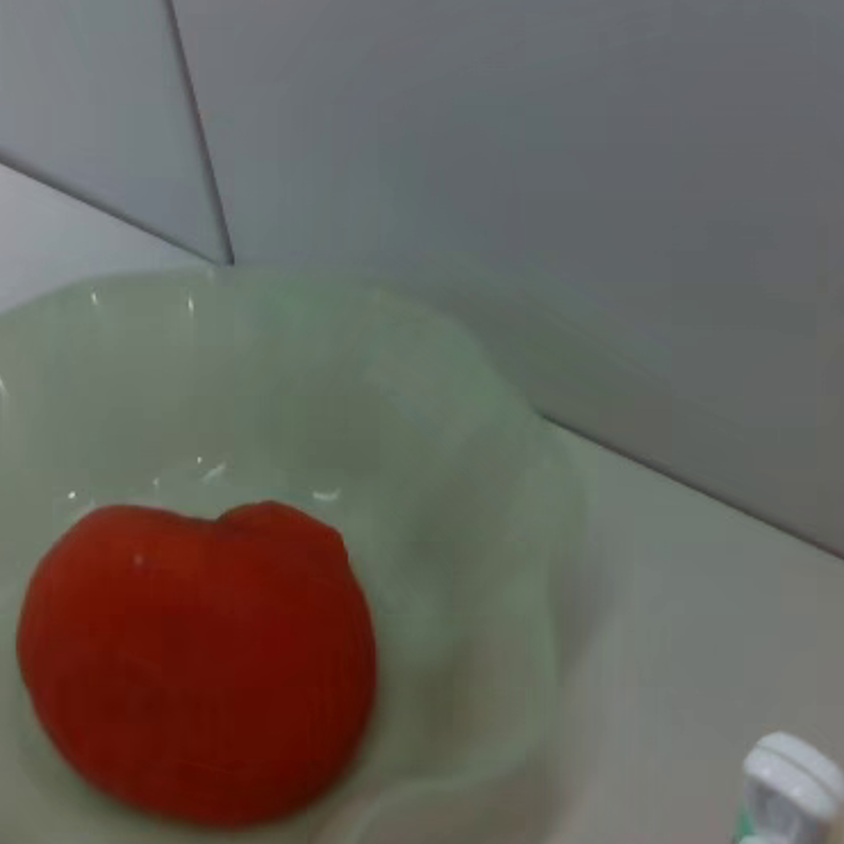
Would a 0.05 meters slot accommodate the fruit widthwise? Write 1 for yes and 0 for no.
0
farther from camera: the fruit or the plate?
plate
